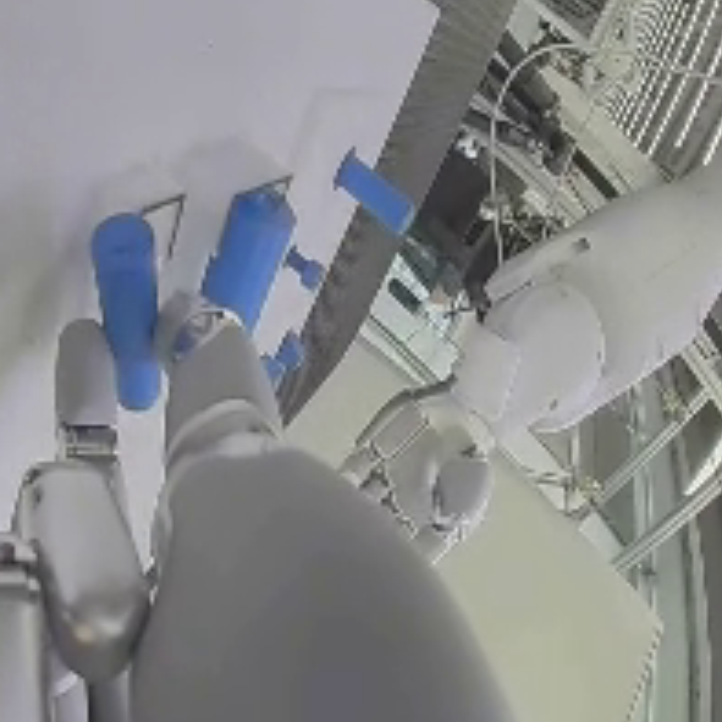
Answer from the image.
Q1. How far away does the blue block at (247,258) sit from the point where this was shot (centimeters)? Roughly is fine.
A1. 16

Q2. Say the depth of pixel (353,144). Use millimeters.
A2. 279

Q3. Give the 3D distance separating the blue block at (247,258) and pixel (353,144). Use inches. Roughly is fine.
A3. 6

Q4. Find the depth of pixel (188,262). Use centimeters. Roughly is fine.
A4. 15

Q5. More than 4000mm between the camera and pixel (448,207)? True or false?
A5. False.

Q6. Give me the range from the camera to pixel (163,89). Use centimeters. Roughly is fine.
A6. 12

